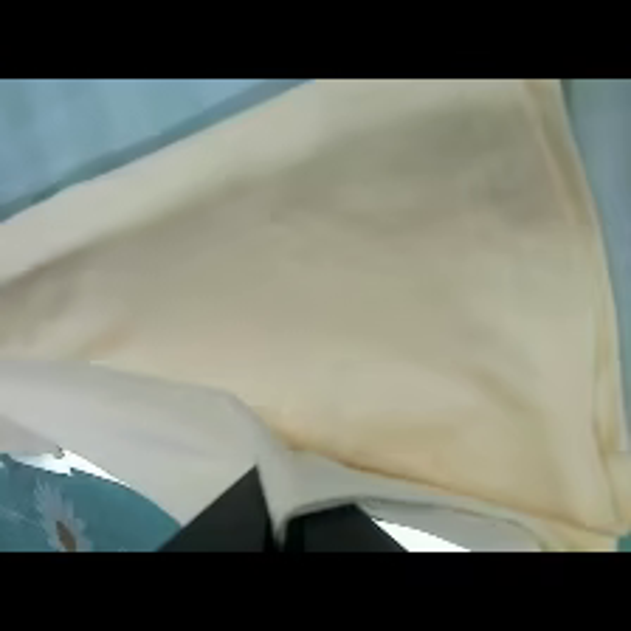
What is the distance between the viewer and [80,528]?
61.0cm

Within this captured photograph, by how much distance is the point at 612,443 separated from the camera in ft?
0.692

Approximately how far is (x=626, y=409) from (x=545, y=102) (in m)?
0.097

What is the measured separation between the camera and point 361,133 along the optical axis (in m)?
0.235

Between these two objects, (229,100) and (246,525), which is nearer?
(246,525)

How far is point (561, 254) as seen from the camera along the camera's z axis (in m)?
0.203

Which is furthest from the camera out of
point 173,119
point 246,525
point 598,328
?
point 173,119

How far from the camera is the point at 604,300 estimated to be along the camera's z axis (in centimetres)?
19.8

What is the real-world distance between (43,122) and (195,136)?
15.3 centimetres

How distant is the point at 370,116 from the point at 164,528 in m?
0.351

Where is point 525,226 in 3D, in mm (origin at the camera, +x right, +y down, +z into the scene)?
(81, -40, 208)

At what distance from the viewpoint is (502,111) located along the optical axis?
0.650ft

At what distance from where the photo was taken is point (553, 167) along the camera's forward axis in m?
0.193

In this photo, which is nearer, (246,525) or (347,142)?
(246,525)

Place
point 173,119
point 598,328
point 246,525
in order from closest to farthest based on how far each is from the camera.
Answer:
point 246,525 → point 598,328 → point 173,119

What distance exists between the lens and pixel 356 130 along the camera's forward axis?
0.236 meters

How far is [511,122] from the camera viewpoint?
197 millimetres

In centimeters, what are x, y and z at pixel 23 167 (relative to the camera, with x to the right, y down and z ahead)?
(-16.7, -12.2, 43.1)

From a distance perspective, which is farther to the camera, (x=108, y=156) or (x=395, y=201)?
(x=108, y=156)

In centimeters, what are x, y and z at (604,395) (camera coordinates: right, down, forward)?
(10.6, 1.5, 20.8)

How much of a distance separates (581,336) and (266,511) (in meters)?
0.121
